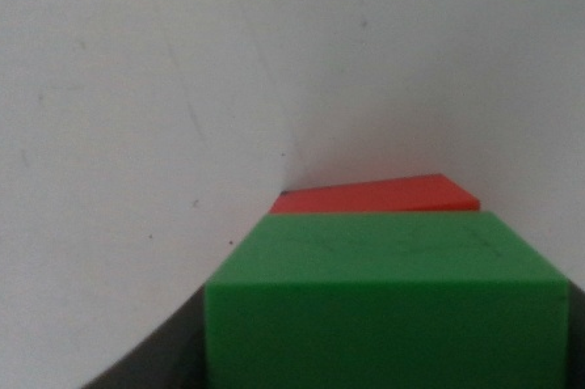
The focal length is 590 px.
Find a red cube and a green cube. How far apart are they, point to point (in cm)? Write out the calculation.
Red cube: pixel (375, 195), depth ≈ 17.0 cm
Green cube: pixel (386, 297), depth ≈ 9.9 cm
Offset in the image plane ≈ 1.2 cm
Depth offset = 17.0 - 9.9 = 7.1 cm
Distance = √(offset in the image plane² + depth offset²) = √(1.2² + 7.1²) = 7.2 cm
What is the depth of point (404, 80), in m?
0.184
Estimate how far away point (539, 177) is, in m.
0.187
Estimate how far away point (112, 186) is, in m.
0.179
